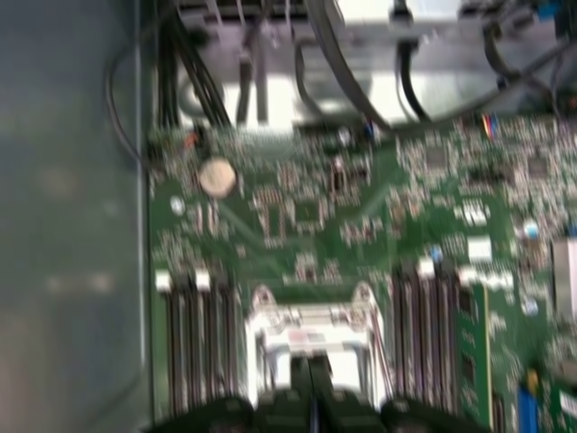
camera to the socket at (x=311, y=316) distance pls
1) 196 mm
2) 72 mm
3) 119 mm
1
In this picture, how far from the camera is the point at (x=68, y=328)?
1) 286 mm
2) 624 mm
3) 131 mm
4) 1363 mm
3
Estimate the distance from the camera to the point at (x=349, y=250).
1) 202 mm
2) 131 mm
1
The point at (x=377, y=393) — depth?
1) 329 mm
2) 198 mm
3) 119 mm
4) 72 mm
2
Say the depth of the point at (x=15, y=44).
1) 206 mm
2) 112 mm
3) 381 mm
2
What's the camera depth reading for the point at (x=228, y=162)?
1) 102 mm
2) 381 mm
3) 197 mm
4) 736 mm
3
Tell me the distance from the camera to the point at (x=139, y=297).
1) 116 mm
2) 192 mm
2
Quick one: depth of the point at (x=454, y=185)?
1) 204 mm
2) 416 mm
1
